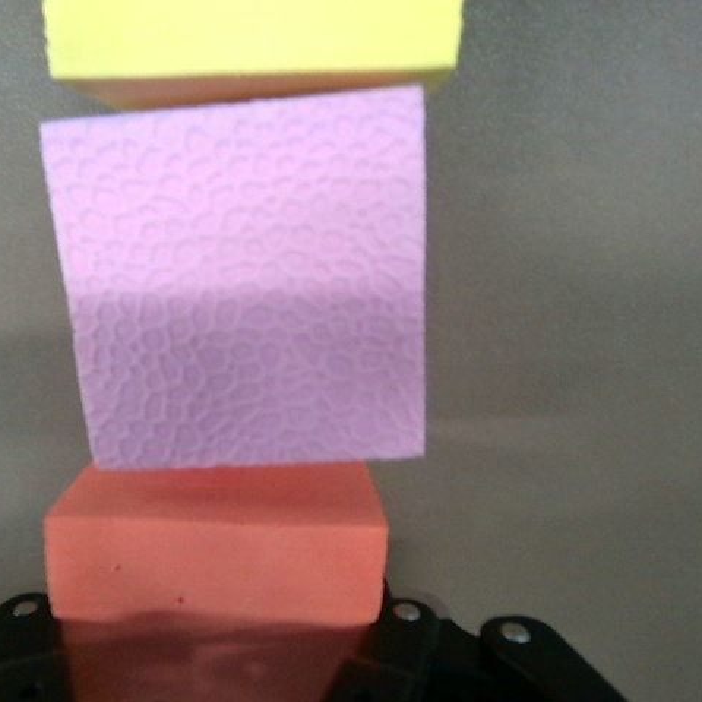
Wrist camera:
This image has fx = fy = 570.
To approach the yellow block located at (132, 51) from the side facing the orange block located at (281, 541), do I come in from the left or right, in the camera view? Right
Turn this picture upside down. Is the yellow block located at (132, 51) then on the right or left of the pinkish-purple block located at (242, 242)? Right
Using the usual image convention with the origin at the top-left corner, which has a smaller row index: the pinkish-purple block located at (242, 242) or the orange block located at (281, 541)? The pinkish-purple block
